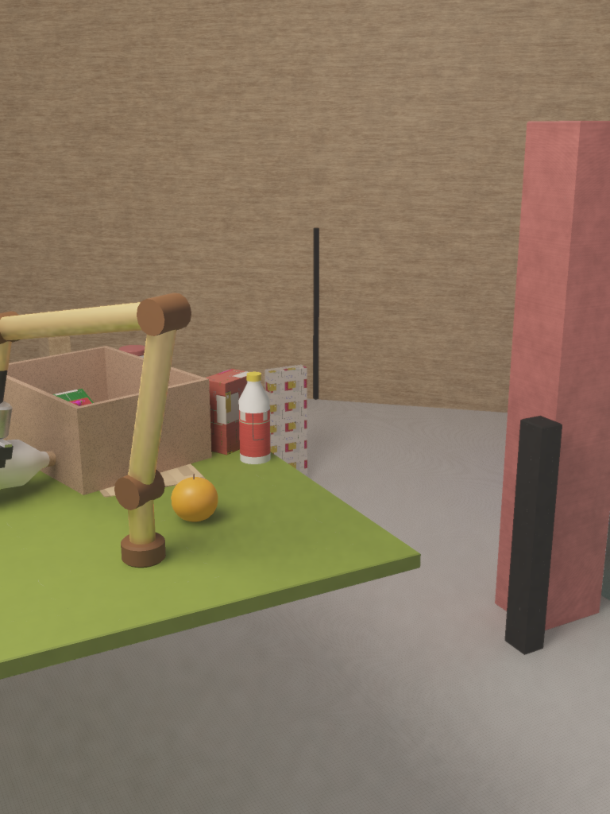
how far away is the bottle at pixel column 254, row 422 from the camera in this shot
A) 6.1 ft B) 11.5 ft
A) 6.1 ft
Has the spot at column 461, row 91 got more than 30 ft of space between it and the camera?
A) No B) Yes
A) No
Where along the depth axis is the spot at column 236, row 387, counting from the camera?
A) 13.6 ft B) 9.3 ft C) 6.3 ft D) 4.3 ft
C) 6.3 ft
